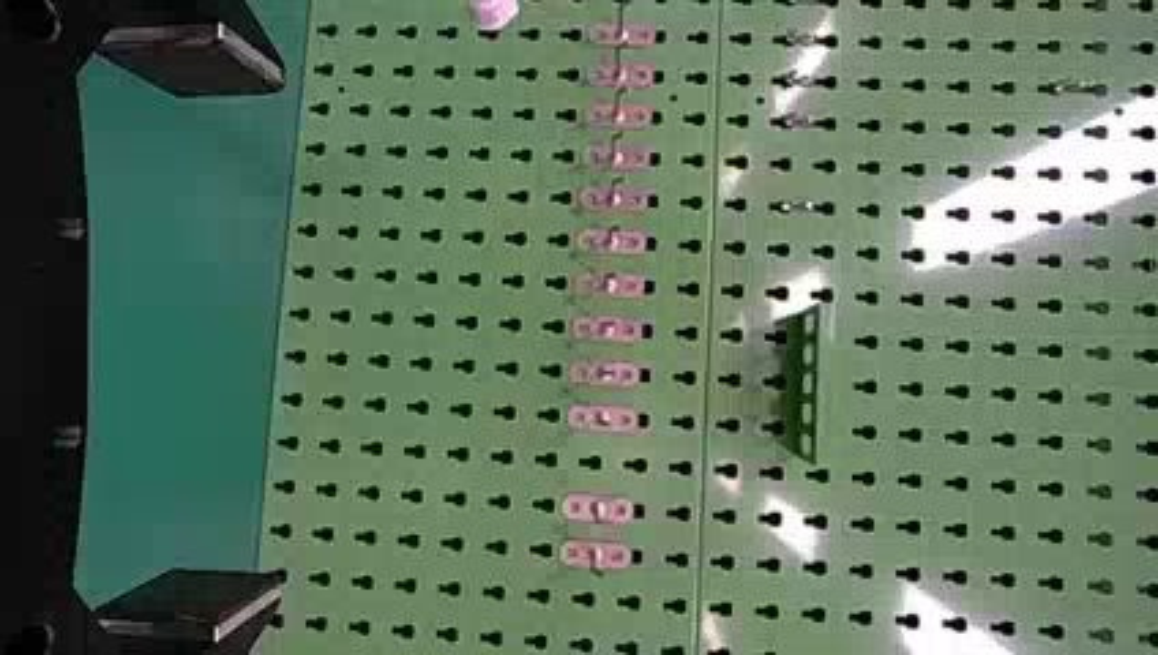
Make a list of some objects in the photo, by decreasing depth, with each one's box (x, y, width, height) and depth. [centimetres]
1. pink plastic object: [590, 25, 68, 21], 69.2 cm
2. green pegboard: [262, 0, 896, 655], 68.8 cm
3. pink plastic object: [590, 66, 65, 24], 68.5 cm
4. pink plastic object: [587, 104, 66, 27], 68.4 cm
5. pink plastic object: [587, 142, 66, 30], 67.9 cm
6. pink plastic object: [579, 186, 74, 27], 67.6 cm
7. pink plastic object: [576, 229, 74, 25], 67.2 cm
8. pink plastic object: [571, 317, 79, 27], 66.8 cm
9. pink plastic object: [574, 273, 73, 24], 66.8 cm
10. pink plastic object: [568, 404, 79, 30], 66.0 cm
11. pink plastic object: [571, 360, 71, 28], 65.7 cm
12. pink plastic object: [560, 540, 74, 30], 64.8 cm
13. pink plastic object: [563, 494, 71, 30], 64.7 cm

